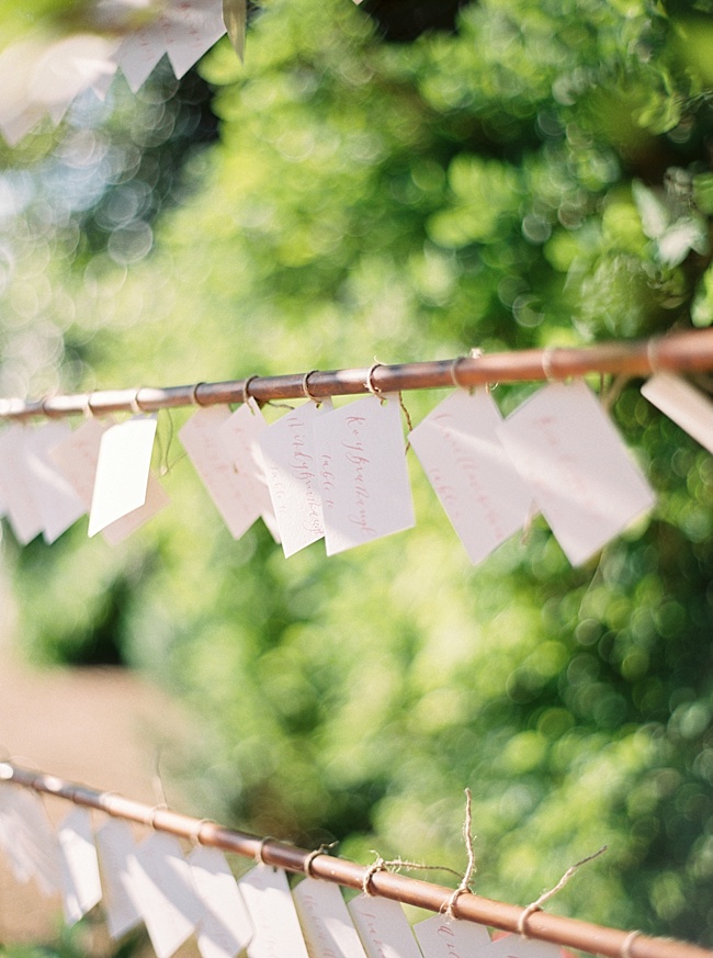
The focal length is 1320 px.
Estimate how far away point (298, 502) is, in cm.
82.8
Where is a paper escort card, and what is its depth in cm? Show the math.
Pixel: (575, 468)
Edges: (538, 393), (610, 538)
Apparent span = √((610 − 538)² + (538 − 393)²) = 162 px
Physical span ≈ 8.3 cm
Depth = focal length × physical span ÷ apparent span = 1320 × 8.3 ÷ 162 = 67.6 cm
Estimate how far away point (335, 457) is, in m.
0.793
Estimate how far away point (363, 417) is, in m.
0.783
